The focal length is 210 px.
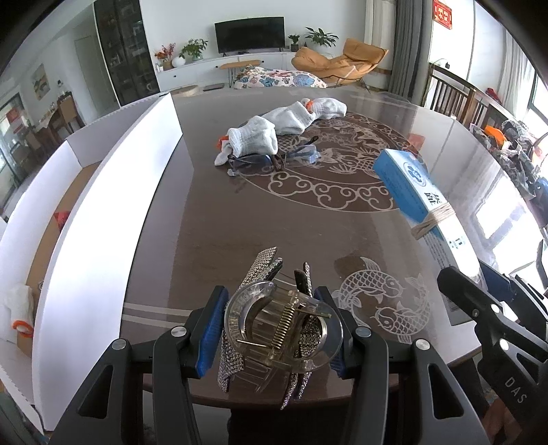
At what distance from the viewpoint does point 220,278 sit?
8.05 inches

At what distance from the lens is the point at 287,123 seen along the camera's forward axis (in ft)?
1.04

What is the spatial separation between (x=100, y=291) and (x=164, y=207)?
0.491ft

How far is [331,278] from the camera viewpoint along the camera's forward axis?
0.20 metres

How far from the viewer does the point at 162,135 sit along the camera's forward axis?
0.29m

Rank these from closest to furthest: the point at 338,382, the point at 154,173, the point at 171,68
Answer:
the point at 338,382 → the point at 154,173 → the point at 171,68

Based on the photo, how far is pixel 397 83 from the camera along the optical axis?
66.94 inches

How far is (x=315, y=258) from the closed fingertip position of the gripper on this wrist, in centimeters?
9.5

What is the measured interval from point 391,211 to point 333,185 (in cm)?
8.6

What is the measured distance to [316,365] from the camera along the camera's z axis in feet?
0.26

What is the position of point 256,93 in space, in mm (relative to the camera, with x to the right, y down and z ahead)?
(-34, -415, 504)

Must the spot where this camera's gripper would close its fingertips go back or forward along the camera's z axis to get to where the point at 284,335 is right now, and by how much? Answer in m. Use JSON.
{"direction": "back", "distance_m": 0.041}

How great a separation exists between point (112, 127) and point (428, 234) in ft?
1.83

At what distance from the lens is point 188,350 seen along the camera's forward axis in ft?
0.24

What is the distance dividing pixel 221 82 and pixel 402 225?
10.014 feet

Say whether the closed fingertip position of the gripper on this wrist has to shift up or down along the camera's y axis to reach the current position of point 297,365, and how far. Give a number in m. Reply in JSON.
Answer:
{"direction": "down", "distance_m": 0.023}

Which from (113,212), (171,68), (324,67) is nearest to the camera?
(113,212)

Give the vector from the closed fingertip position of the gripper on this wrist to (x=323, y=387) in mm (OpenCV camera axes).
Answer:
(47, 91, 10)

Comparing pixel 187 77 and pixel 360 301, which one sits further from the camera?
pixel 187 77

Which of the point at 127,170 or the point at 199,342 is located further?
the point at 127,170

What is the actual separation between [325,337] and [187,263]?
17.4 cm

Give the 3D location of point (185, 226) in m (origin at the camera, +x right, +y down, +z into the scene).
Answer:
(-0.100, -0.014, 0.244)

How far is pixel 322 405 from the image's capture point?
5.19 inches

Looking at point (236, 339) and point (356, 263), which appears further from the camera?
point (356, 263)

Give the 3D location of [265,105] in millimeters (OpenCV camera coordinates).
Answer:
(-7, -321, 440)

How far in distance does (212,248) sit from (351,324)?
0.560 ft

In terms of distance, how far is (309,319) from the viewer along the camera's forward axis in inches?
3.68
